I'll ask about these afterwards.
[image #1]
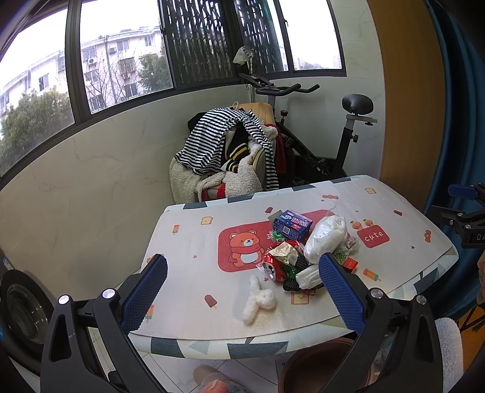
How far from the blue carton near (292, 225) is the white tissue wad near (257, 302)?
approx. 22.0 centimetres
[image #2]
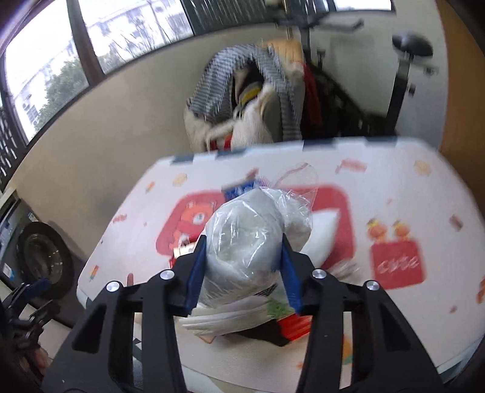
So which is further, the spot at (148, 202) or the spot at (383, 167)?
the spot at (148, 202)
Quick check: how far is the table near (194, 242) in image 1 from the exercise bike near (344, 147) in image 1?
approx. 102.7 centimetres
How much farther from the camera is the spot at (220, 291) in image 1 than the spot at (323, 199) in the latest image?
8.3 centimetres
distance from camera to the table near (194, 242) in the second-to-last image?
approx. 56.3 centimetres
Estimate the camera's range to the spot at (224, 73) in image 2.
approx. 69.2 centimetres
